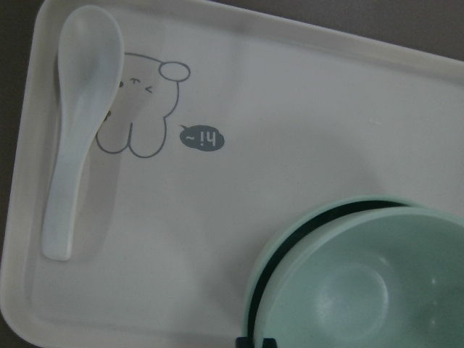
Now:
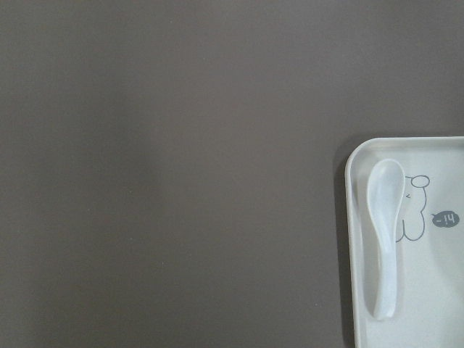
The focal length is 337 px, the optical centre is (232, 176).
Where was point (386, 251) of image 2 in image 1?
[69, 157]
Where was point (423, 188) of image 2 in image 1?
[177, 82]
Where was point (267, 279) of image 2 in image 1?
out of view
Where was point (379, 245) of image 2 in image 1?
[60, 146]
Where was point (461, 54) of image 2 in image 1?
out of view
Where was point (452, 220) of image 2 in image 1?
[212, 141]
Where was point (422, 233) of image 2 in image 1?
[158, 149]
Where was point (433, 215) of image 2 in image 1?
[184, 128]
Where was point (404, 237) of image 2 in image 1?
[127, 149]
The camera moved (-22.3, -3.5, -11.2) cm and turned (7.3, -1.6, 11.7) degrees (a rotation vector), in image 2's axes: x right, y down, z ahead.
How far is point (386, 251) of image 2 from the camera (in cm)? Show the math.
Match in image 1: (69, 157)
Lens distortion: small
Corrected for the turn = (69, 157) rotated by (-7.3, 1.6, -11.7) degrees = (83, 232)
Shift in x = 83 - 386 = -303 px
Pixels from centre = 83 - 232 = -149 px
Depth = (focal length * move right - pixels from centre * move ahead) / shift = (337 * (-22.3) - (-149) * (-11.2)) / (-303) = (-7515.1 - 1668.8) / (-303) = -9183.9 / (-303) = 30.3 cm
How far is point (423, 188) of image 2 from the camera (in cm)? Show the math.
Match in image 1: (177, 82)
Lens distortion: small
Corrected for the turn = (177, 82) rotated by (-7.3, 1.6, -11.7) degrees = (175, 139)
Shift in x = 175 - 423 = -248 px
Pixels from centre = 175 - 232 = -57 px
Depth = (focal length * move right - pixels from centre * move ahead) / shift = (337 * (-22.3) - (-57) * (-11.2)) / (-248) = (-7515.1 - 638.4) / (-248) = -8153.5 / (-248) = 32.9 cm
